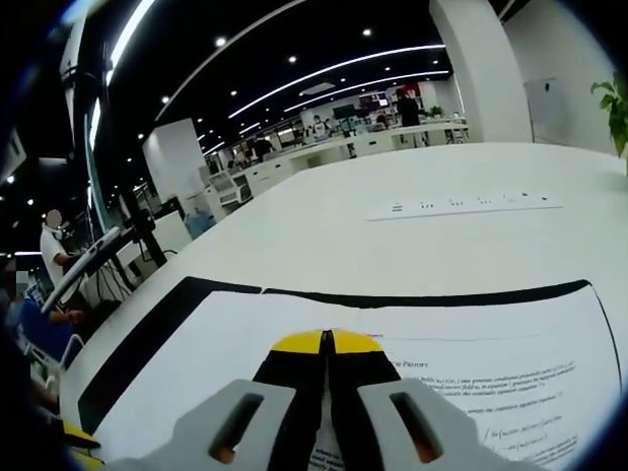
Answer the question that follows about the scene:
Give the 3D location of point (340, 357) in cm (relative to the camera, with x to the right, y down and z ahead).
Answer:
(1.0, 5.0, 7.7)

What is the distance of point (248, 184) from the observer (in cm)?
295.7

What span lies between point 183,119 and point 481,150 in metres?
5.29

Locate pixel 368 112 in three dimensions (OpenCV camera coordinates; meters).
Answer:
(1.193, -2.759, 4.107)

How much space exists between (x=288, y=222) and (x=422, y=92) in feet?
22.30

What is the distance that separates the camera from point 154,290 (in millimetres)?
299

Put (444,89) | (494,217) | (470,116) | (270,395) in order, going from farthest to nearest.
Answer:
(444,89) → (470,116) → (494,217) → (270,395)

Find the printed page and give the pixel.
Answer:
(497, 386)

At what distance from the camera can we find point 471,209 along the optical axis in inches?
8.32

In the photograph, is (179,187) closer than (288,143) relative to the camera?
Yes

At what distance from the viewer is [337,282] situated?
7.21 inches

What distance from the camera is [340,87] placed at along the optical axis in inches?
198.90

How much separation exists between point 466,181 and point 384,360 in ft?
1.15

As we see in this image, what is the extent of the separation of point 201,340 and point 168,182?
4.53m

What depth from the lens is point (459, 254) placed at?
0.16 metres

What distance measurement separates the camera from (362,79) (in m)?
4.83

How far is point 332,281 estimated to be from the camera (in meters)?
0.19

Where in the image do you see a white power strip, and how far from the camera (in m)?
(468, 203), 0.227 m

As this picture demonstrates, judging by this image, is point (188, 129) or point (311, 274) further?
point (188, 129)
